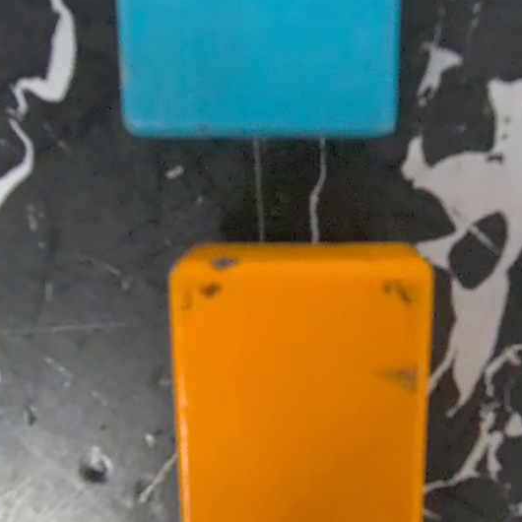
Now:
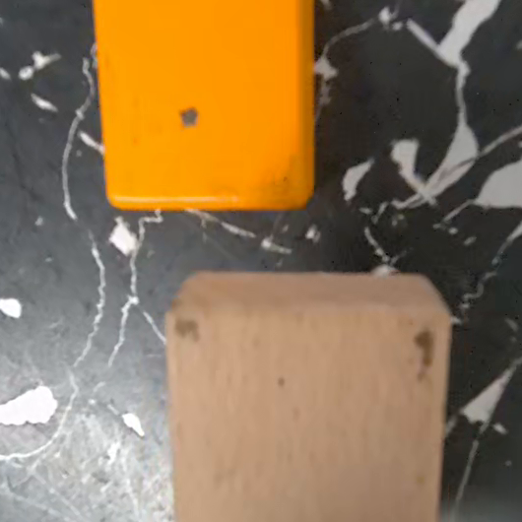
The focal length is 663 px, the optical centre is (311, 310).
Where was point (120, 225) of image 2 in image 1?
out of view
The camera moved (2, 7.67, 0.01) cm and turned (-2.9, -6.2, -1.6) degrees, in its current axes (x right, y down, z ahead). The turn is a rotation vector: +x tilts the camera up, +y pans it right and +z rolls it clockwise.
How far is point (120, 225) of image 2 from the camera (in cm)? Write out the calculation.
In image 1: out of view, so can't triangulate
Depth ≈ 11.0 cm
